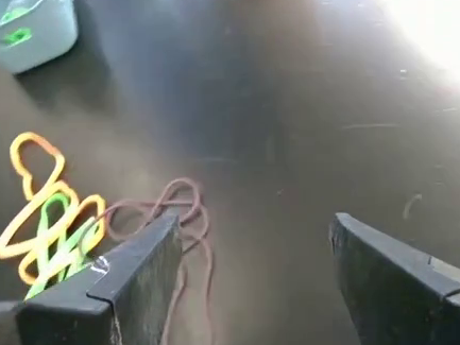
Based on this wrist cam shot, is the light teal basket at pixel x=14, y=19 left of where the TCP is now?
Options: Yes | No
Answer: Yes
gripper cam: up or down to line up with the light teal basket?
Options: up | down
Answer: up
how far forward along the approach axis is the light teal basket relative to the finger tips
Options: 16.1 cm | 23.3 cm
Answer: 23.3 cm
